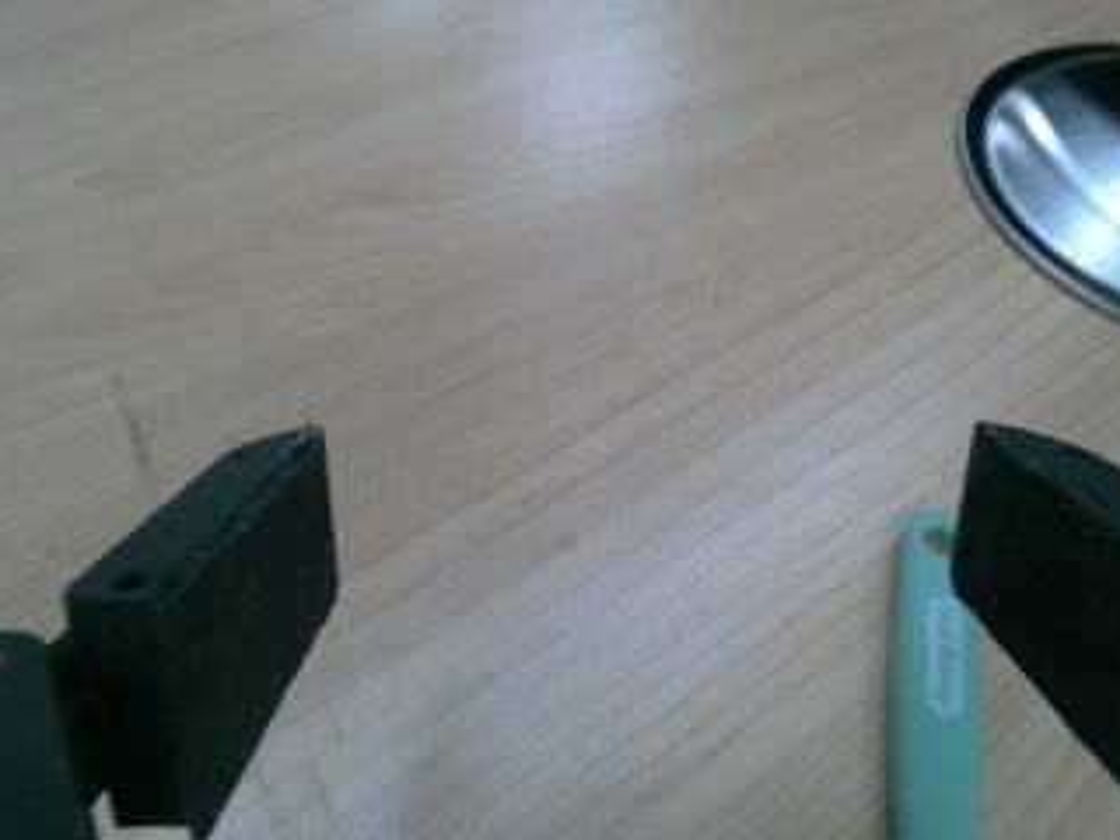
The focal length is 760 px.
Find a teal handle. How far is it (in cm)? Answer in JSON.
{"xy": [936, 638], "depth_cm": 15.5}
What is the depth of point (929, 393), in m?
0.195
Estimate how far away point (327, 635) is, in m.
0.158
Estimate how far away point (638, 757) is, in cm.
14.7
